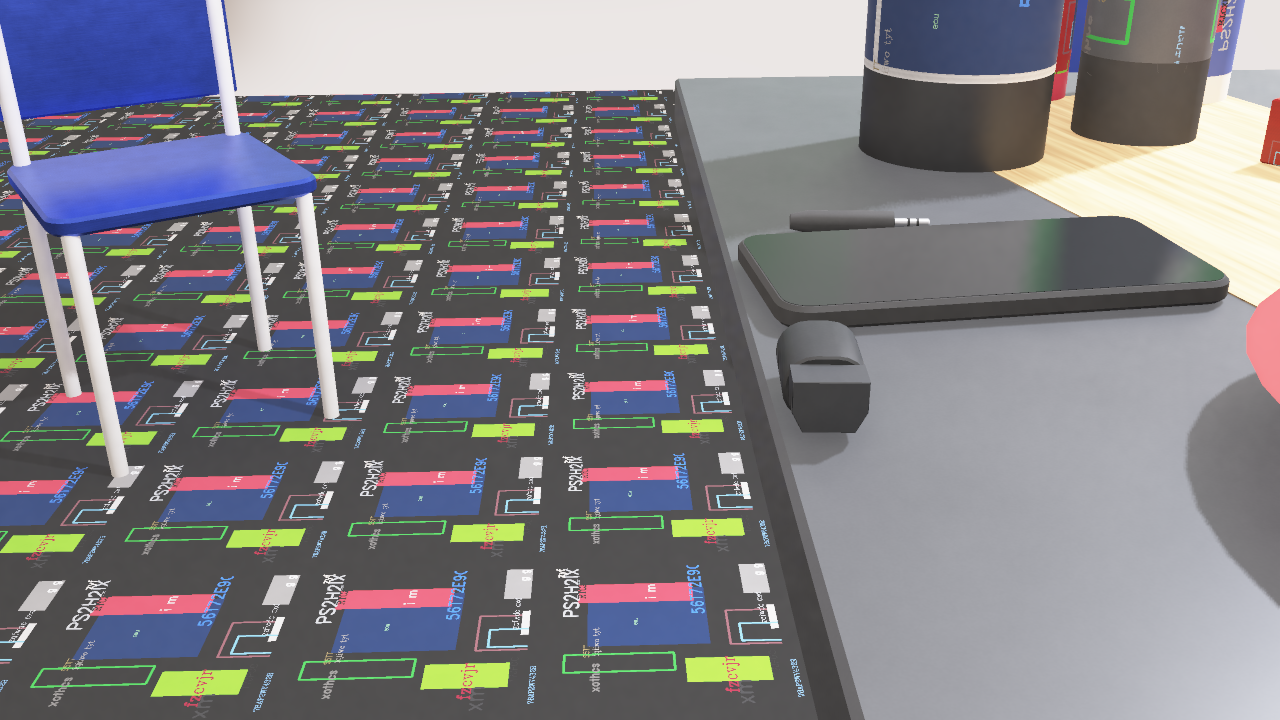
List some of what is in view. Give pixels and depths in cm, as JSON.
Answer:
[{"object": "phone", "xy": [975, 271], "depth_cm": 41.2}]

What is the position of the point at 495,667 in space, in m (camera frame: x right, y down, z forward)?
(-0.191, 0.407, 1.609)

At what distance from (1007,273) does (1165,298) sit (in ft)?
0.166

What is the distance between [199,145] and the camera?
2300 mm

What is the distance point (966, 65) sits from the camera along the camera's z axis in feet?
1.750

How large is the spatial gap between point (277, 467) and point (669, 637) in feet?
2.701

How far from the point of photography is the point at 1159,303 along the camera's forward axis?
1.314ft

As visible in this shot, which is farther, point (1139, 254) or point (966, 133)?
point (966, 133)

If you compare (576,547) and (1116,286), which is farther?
(576,547)

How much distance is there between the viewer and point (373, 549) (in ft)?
6.131

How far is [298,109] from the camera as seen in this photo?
182.20 inches

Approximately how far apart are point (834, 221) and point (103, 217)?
1719 mm

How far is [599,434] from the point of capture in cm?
220.5

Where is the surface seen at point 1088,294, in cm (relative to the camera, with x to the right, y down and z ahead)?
(14.6, -2.1, 39.6)

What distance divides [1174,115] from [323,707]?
128.7 centimetres

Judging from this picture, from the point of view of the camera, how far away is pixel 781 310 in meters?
0.389

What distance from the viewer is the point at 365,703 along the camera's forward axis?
1.547 metres
